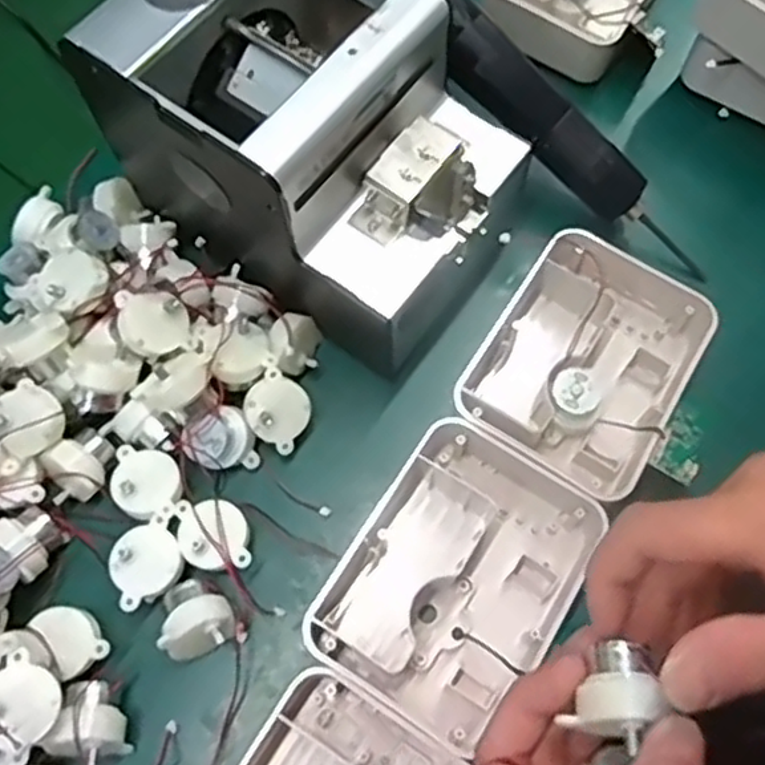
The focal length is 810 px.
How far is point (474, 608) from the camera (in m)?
0.366
